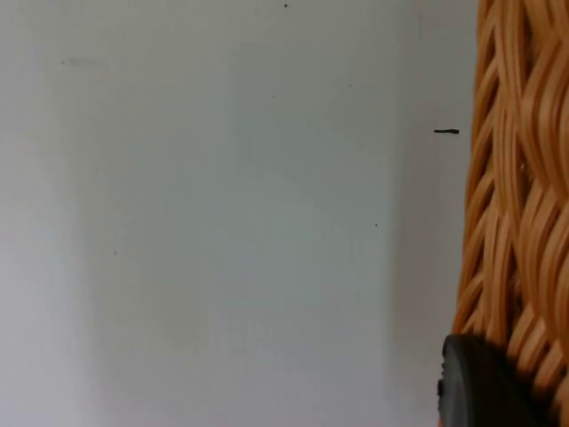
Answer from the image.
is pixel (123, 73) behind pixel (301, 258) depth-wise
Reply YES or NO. NO
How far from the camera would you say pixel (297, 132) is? Estimated at 24.5 centimetres.
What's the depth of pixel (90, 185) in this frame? 22.2 centimetres.
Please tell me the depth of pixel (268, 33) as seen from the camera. The depth is 23.0 centimetres.
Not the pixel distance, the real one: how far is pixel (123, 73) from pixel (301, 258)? Estimated: 11.4 centimetres.
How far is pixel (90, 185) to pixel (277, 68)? About 9.2 centimetres apart.
